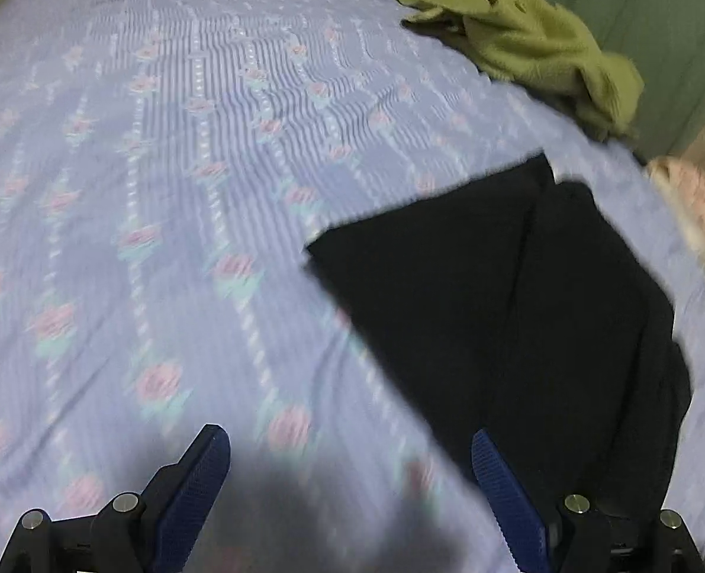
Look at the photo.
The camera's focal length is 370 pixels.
Prompt: Estimate how far from the lens the crumpled green cloth at (528, 45) is.
Response: Approx. 47.9 cm.

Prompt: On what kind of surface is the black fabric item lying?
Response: It is lying on a lilac sheet patterned with stripes and pink flowers.

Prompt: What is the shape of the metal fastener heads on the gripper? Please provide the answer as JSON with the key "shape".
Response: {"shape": "round"}

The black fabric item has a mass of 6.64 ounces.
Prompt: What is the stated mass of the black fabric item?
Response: The stated mass of the black fabric item is 6.64 ounces.

Prompt: How far do you reckon the spot at (502, 316) is from pixel (365, 557)?
Response: Approx. 14.5 cm.

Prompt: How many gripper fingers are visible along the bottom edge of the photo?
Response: Two gripper fingers

Prompt: Calculate the distance from pixel (424, 506) to pixel (200, 244).
Response: Approx. 17.2 cm.

Prompt: Say how far the lilac striped sheet at (119, 198) is from the crumpled green cloth at (528, 45).
Response: Approx. 64.8 cm.

